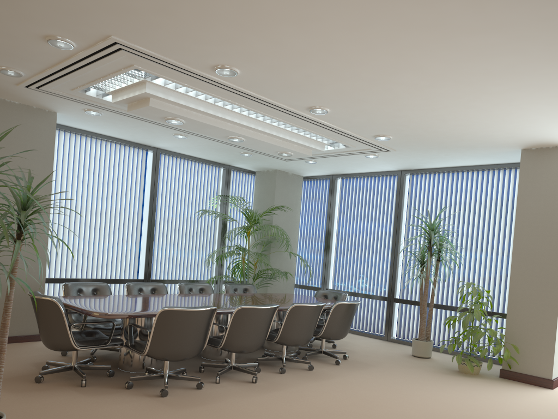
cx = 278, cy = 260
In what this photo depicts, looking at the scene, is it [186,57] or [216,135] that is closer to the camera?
[186,57]

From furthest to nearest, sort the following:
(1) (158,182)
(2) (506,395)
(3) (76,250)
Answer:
(1) (158,182), (3) (76,250), (2) (506,395)

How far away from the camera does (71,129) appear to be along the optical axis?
23.5 ft

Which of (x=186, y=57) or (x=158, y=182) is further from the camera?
(x=158, y=182)

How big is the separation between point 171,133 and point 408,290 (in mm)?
4756

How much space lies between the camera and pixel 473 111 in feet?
16.2

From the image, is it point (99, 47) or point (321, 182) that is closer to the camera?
point (99, 47)

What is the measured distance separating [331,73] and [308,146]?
2.50 meters

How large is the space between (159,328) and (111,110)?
10.2ft

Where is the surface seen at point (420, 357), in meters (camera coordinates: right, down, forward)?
(2.15, 1.46, 7.28)

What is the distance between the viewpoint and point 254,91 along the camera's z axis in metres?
4.90

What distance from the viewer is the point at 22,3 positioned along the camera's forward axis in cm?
338

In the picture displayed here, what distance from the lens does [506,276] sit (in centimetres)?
737

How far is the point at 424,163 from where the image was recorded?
25.6 ft

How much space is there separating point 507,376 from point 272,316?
339 centimetres

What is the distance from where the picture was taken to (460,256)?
787 centimetres

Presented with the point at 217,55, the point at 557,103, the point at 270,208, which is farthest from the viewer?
the point at 270,208

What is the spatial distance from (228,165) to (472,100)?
555cm

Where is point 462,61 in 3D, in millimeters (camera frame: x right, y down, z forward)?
(1446, -1561, 3778)

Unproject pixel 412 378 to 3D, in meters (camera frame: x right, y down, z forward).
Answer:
(1.66, 1.46, 5.96)

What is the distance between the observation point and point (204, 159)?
896cm

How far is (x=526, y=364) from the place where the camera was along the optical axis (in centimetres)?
620

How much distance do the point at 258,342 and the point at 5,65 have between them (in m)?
3.76
